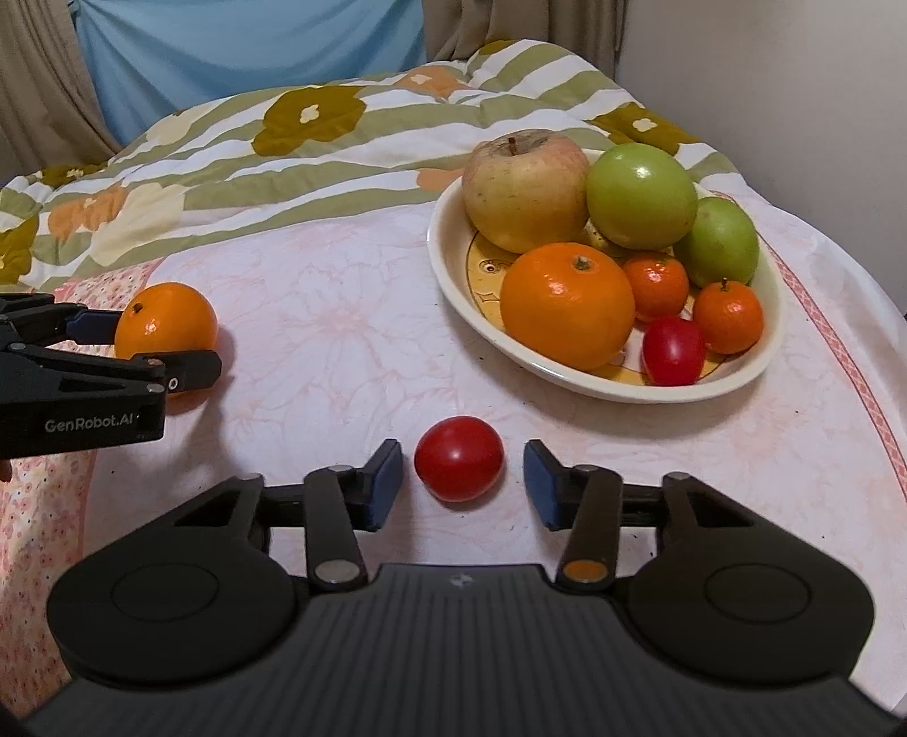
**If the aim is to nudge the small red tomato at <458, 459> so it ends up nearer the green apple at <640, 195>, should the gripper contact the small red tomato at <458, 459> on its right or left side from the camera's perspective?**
left

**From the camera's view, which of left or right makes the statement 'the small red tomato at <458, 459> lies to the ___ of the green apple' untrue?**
right

